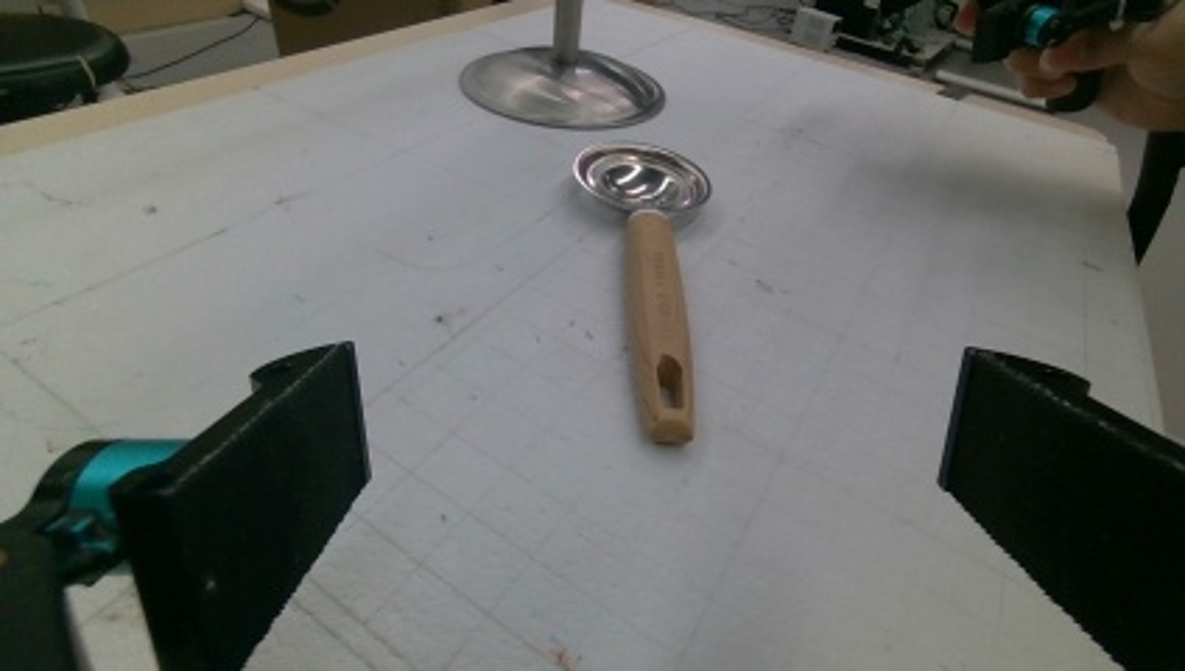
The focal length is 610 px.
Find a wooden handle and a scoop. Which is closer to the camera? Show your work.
Wooden handle: at (660, 334), depth ≈ 22.6 cm
Scoop: at (638, 177), depth ≈ 33.3 cm
Depths: 22.6 < 33.3
Answer: wooden handle
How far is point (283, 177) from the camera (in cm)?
30.9
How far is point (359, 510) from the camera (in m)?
0.17
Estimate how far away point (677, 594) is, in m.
0.17
